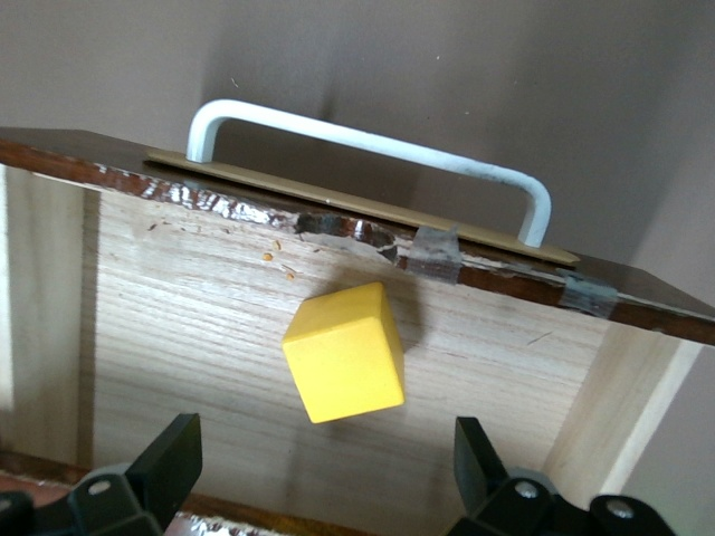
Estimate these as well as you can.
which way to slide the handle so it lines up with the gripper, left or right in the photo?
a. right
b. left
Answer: a
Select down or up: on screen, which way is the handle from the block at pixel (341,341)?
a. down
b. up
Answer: b
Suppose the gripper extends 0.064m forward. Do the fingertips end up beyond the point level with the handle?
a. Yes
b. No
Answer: a
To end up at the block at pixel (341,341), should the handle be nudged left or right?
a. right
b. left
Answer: a
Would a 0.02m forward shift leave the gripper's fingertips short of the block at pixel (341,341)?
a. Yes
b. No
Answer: a
